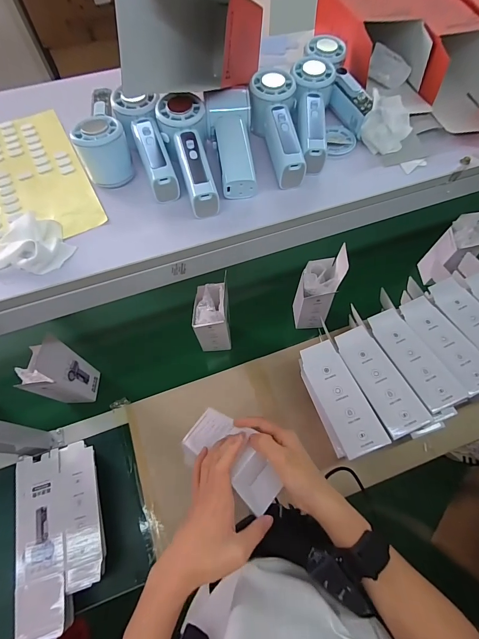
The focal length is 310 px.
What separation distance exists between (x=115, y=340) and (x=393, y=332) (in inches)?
27.41

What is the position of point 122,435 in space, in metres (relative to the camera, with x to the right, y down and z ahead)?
(-0.260, 0.257, 0.700)

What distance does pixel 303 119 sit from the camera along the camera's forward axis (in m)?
0.39

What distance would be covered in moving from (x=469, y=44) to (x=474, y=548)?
1.35 meters

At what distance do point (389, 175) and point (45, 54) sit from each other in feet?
8.39

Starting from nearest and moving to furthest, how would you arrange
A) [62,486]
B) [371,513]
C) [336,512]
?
[336,512] → [371,513] → [62,486]

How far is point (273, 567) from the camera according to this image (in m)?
0.40

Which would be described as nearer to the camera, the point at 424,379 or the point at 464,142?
the point at 464,142

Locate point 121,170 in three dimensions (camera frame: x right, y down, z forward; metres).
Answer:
(-0.147, -0.184, 0.390)

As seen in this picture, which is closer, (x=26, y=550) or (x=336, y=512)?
(x=336, y=512)

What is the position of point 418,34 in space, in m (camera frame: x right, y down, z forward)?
(0.239, -0.379, 0.419)

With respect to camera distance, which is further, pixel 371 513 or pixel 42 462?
pixel 42 462

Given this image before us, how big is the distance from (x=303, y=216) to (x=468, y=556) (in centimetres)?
130.4

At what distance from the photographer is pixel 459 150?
419 mm

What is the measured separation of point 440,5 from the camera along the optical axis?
1.399 feet

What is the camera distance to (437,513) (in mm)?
1229

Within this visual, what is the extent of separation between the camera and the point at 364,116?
406 mm

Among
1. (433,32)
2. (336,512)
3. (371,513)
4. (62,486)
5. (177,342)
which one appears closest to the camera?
(336,512)

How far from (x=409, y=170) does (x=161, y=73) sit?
32.3 centimetres

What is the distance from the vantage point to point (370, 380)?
0.54 metres

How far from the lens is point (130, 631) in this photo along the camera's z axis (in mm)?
327

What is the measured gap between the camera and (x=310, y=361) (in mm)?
566

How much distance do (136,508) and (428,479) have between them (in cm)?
120.3
